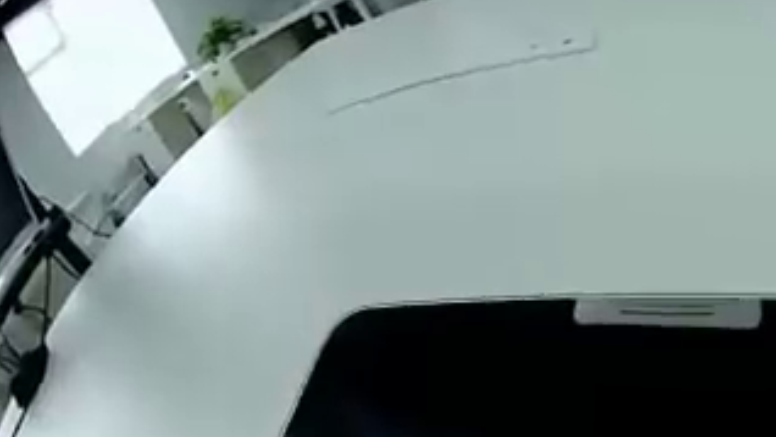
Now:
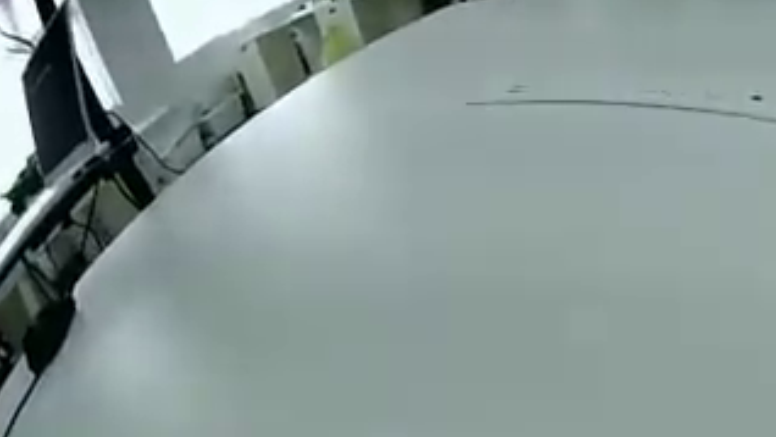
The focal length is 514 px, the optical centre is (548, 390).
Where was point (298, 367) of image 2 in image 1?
[227, 295]
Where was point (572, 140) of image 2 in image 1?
[400, 114]
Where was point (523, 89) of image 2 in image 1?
[369, 91]
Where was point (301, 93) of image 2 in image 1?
[199, 147]
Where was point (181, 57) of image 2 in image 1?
[81, 150]
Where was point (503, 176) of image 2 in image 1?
[352, 150]
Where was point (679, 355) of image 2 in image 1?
[453, 202]
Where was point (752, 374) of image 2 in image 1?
[499, 197]
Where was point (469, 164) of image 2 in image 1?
[330, 151]
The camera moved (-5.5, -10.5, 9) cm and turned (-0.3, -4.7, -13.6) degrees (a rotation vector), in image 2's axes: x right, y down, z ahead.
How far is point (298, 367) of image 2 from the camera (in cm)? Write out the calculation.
Same point in image 1: (227, 295)
Lens distortion: too large to triangulate
Depth ≈ 22.8 cm
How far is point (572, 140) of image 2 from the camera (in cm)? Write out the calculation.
Same point in image 1: (400, 114)
Lens distortion: too large to triangulate
Depth ≈ 32.1 cm
